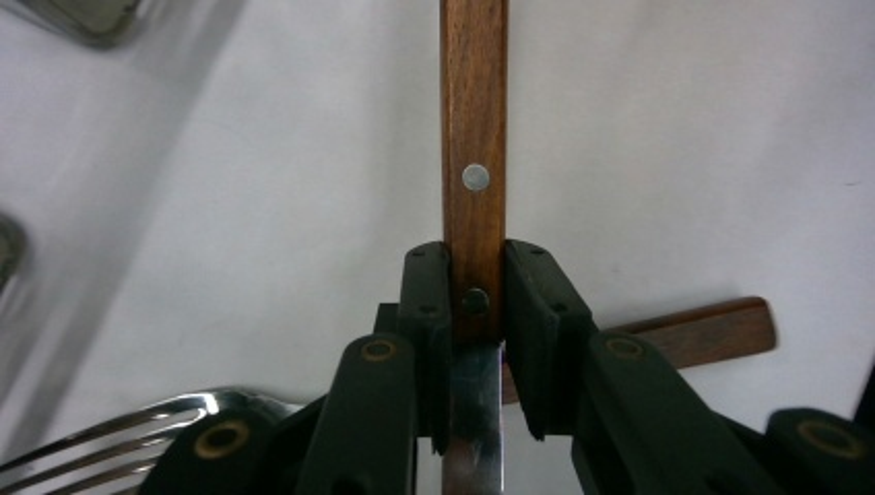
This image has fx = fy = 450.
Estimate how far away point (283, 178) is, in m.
0.126
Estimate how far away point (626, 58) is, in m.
0.136
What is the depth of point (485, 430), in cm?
8.7
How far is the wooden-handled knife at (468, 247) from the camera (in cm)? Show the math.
Physical size ≈ 1.0 cm
Endpoints: (448, 247), (502, 247)
Size in pixels = 502 - 448 = 54 px
Distance = focal length · physical size / size in pixels = 450 · 1.0 / 54 = 8.3 cm
